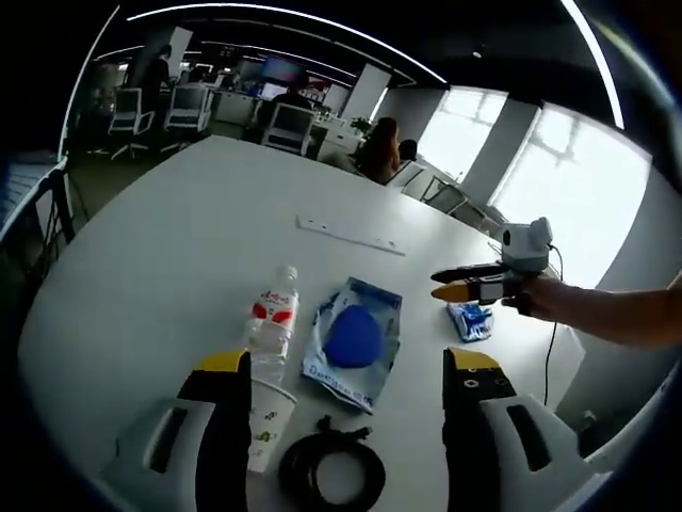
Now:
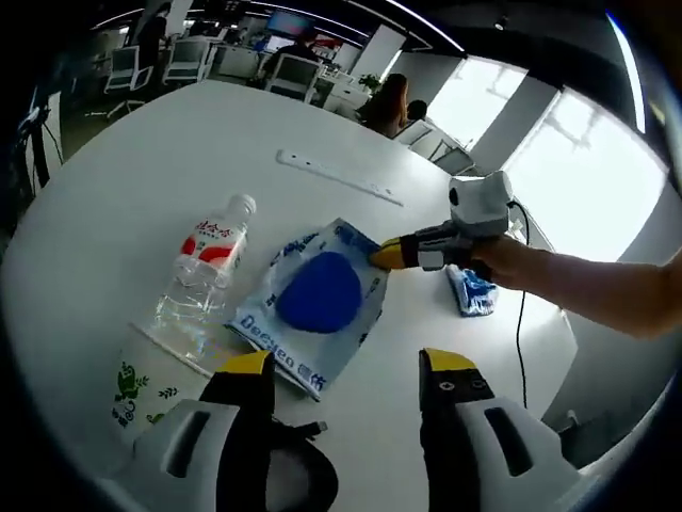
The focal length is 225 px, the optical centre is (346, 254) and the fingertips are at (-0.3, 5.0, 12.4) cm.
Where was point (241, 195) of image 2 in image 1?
[285, 267]
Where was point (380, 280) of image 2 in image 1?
[394, 320]
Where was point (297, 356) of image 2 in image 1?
[351, 386]
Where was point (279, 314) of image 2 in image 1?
[329, 359]
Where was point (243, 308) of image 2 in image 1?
[307, 360]
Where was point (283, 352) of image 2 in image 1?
[341, 385]
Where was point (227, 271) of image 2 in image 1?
[292, 328]
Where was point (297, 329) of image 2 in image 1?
[346, 367]
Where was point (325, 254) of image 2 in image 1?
[349, 308]
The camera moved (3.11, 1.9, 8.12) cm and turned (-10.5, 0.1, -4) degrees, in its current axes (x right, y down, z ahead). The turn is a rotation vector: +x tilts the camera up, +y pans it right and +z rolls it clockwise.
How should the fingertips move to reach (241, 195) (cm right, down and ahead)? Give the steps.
Same point in image 1: (285, 267)
Lens distortion: too large to triangulate
Depth by eye ≈ 22.2 cm
Right of the camera ≈ -11.6 cm
Down from the camera ≈ -6.4 cm
From the fingertips = (right, down, depth) - fingertips = (-11.6, -6.4, 22.2) - (-0.3, 5.0, 12.4) = (-11.3, -11.4, 9.8) cm
Between the fingers? no
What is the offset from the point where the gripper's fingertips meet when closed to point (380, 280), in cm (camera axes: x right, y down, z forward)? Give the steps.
Same point in image 1: (394, 320)
Lens distortion: too large to triangulate
Depth by eye ≈ 28.2 cm
Right of the camera = (x - centre x) · depth / focal length = (380 - 346) · 28.2 / 225 = 4.3 cm
Down from the camera = (y - centre y) · depth / focal length = (280 - 254) · 28.2 / 225 = 3.3 cm
From the fingertips = (right, down, depth) - fingertips = (4.3, 3.3, 28.2) - (-0.3, 5.0, 12.4) = (4.6, -1.7, 15.8) cm
Between the fingers? no
